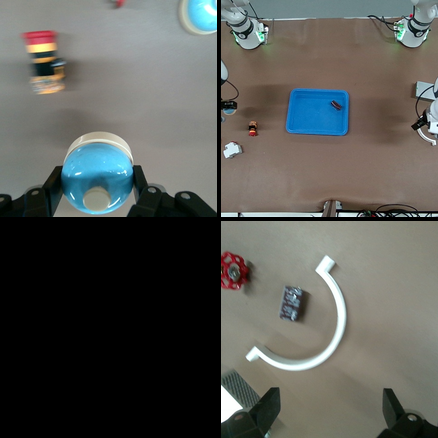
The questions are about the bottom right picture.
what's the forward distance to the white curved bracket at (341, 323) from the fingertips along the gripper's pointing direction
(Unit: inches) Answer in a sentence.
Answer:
Along the tool axis, the white curved bracket at (341, 323) sits beyond the tool tip by 3.3 inches.
